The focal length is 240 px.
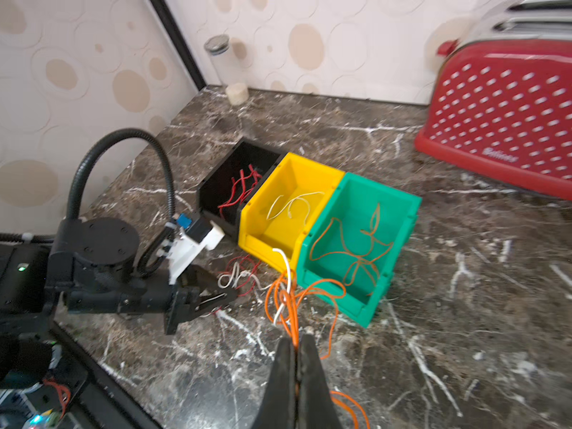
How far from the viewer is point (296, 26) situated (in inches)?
23.23

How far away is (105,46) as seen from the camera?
2.097ft

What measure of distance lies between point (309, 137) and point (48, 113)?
611 mm

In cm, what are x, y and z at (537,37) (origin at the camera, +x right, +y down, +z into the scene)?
(30.6, -20.1, 27.7)

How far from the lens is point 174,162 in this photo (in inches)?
25.66

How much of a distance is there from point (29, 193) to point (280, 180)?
2.003ft

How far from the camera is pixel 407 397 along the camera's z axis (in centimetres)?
28.9

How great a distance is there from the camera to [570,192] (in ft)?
1.084

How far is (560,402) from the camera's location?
9.95 inches

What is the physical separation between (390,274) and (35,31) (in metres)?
0.828

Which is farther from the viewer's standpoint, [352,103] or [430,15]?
[352,103]

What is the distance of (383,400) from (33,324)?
0.399 metres

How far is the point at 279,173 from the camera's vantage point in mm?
435

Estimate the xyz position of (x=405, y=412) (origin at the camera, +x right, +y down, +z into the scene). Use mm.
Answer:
(144, 221, 283)

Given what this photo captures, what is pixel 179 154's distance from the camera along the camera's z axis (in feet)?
2.188

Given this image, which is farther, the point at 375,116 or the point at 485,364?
the point at 375,116

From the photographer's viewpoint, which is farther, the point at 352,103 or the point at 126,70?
the point at 126,70
